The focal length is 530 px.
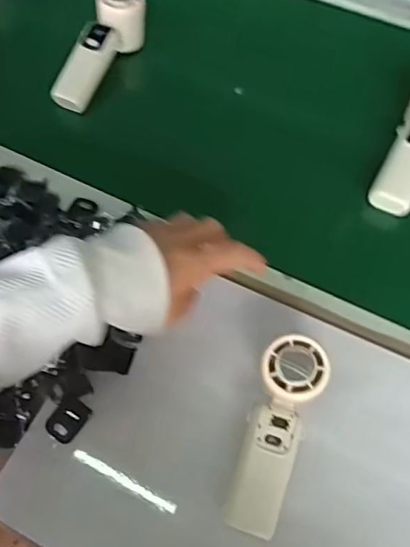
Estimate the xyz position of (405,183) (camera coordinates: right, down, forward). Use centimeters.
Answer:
(20.4, -8.9, 58.6)

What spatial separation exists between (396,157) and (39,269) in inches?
16.35

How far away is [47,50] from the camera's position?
757 millimetres

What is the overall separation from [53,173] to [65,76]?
0.117 meters

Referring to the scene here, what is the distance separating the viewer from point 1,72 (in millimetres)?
736

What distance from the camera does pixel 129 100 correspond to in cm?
74.6

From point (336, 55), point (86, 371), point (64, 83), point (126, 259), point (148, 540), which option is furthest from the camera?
point (336, 55)

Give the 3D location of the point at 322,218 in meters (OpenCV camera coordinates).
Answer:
(0.130, -0.058, 0.626)

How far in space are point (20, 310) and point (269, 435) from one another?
23.0 centimetres

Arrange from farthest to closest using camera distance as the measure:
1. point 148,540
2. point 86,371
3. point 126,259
1. point 86,371
2. point 148,540
3. point 126,259

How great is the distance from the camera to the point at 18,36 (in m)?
0.755

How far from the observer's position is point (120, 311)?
14.16 inches

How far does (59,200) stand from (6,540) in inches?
18.95

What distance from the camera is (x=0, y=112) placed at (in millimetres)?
720

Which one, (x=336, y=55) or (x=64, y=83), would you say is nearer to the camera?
(x=64, y=83)

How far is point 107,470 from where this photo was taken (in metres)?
0.436

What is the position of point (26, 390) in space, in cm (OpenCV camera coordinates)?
(-16.7, 11.0, 47.1)

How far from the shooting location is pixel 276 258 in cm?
67.2

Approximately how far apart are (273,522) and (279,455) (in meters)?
0.053

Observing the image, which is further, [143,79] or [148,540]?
[143,79]

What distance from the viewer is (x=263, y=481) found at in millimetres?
422

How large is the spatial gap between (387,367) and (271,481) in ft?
0.512

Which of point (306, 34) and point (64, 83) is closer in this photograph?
point (64, 83)
